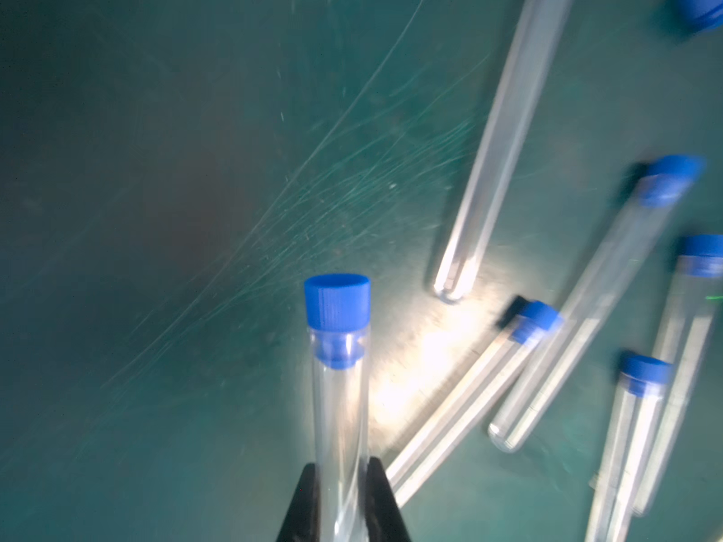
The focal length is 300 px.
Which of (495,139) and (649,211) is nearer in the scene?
(495,139)

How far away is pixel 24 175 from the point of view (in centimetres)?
11.2

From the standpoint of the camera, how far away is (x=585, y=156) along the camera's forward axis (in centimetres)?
15.7

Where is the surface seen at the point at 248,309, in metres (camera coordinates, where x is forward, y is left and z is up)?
(0.138, 0.053, -0.017)

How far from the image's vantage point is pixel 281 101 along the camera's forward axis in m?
0.126

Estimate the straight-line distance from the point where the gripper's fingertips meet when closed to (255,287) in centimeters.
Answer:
7.6

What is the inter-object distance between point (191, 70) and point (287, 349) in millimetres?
118

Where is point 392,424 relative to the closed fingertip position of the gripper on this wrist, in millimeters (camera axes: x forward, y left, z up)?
(70, -23, -24)

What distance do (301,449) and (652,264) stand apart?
21.1cm

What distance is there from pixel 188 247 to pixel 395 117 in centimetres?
10.5

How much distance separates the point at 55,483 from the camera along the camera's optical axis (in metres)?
0.133

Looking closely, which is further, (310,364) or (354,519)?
(310,364)

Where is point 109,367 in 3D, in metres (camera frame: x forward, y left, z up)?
(0.129, 0.115, -0.041)

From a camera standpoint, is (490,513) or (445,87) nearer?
(445,87)

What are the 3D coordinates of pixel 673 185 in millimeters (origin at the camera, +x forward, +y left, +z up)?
(165, -156, 40)

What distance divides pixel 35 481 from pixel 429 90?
0.251m

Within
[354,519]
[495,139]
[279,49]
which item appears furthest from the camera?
[495,139]

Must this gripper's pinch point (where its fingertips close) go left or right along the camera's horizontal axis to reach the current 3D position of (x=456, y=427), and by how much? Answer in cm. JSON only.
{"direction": "right", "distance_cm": 5.9}

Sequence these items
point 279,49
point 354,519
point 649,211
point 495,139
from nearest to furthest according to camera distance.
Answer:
point 354,519 < point 279,49 < point 495,139 < point 649,211

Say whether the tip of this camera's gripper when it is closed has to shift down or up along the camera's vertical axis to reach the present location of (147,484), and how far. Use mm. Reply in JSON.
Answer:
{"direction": "down", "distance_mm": 47}

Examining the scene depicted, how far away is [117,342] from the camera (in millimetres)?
129

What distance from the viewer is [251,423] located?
14.7 cm

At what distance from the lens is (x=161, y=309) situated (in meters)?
0.130

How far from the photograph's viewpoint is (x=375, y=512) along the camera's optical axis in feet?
0.225

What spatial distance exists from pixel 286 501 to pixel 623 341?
0.682ft

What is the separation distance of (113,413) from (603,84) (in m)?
0.271

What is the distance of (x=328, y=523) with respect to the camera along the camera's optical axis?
0.096 m
